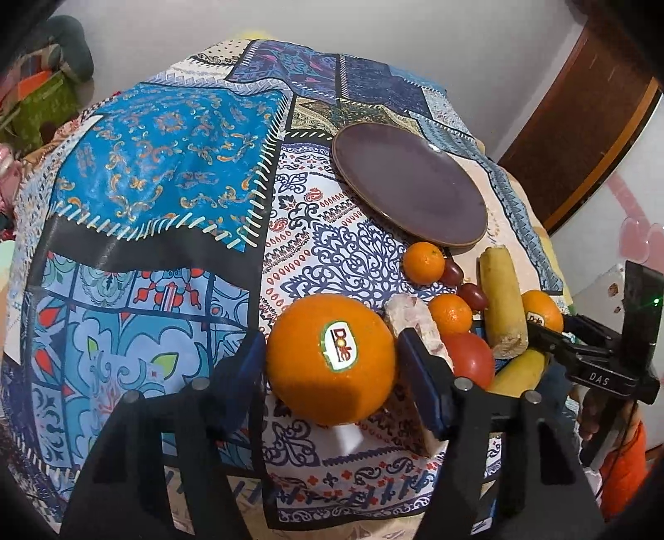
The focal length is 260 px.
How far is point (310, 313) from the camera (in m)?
0.102
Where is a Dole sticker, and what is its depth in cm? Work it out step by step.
Pixel: (330, 359)
Endpoints: (328, 323), (348, 369)
Size in pixels = √((348 - 328)² + (369 - 323)²) = 50 px
True size ≈ 1.9 cm
Depth = focal length × true size / size in pixels = 260 × 1.9 / 50 = 9.9 cm
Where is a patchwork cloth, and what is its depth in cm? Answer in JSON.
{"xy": [166, 175], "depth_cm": 17.3}
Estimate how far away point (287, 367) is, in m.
0.093
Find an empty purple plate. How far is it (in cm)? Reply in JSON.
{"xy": [409, 187], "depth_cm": 26.1}
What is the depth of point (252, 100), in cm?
27.7
